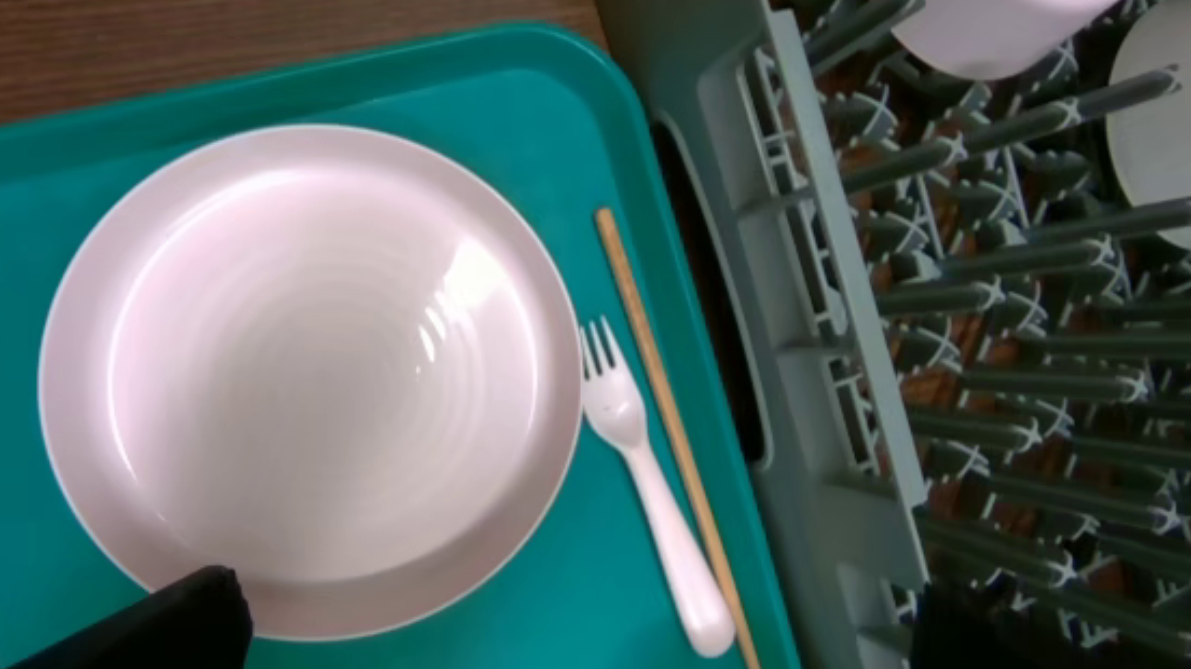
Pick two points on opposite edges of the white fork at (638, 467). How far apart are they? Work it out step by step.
Real size ≈ 15.5 cm
Edge pixels: (582, 329), (715, 654)
Size in the image = √((715 - 582)² + (654 - 329)²) = 351 px
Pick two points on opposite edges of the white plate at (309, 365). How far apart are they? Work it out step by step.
Real size ≈ 18.5 cm
Edge pixels: (66, 276), (560, 481)
Size in the image = √((560 - 66)² + (481 - 276)²) = 535 px
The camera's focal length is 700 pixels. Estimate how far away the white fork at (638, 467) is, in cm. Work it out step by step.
Depth = focal length × real size / size in the image = 700 × 15.5 / 351 = 30.9 cm
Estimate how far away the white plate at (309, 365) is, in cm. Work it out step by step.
Depth = focal length × real size / size in the image = 700 × 18.5 / 535 = 24.2 cm
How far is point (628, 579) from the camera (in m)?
0.303
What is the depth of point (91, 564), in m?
0.253
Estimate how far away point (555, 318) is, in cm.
27.6
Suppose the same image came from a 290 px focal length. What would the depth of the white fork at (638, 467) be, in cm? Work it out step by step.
Depth = focal length × real size / size in the image = 290 × 15.5 / 351 = 12.8 cm
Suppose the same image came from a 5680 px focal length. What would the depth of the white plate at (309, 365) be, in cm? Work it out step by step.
Depth = focal length × real size / size in the image = 5680 × 18.5 / 535 = 196.4 cm
